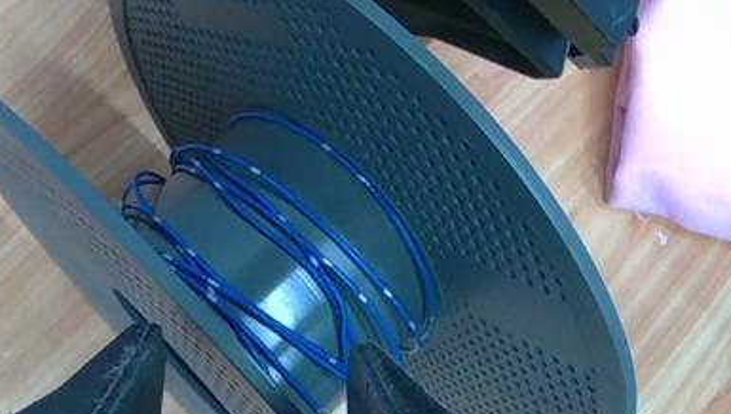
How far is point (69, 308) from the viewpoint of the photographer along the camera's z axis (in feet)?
1.01

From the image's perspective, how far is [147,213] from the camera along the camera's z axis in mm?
184

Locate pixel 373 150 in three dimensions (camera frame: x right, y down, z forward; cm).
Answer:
(0.1, -1.2, 17.8)

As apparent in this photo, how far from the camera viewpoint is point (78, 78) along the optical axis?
322mm

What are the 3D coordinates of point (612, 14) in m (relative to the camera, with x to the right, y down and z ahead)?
(0.062, -0.049, 0.222)

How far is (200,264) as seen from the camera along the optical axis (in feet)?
0.57

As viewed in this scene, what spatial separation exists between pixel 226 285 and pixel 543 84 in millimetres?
267

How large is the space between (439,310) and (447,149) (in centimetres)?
4.8

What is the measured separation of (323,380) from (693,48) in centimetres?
29.3

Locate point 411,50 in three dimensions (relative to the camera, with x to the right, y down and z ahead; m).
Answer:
(0.008, -0.028, 0.153)

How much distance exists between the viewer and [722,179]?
0.40 metres

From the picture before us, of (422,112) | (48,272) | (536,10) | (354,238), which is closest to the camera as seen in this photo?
(422,112)

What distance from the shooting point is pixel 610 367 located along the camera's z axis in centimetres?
17.1

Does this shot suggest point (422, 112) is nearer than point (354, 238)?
Yes

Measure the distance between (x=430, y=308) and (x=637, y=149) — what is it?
0.23 metres

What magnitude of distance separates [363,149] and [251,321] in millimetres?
44

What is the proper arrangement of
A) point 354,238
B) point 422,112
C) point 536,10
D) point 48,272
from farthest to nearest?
point 48,272
point 536,10
point 354,238
point 422,112

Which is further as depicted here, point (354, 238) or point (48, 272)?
point (48, 272)

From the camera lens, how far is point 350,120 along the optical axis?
0.18m

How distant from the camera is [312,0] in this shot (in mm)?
160

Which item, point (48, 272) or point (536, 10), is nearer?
point (536, 10)

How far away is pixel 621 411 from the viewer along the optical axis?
177 millimetres

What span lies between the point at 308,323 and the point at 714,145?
0.28 m
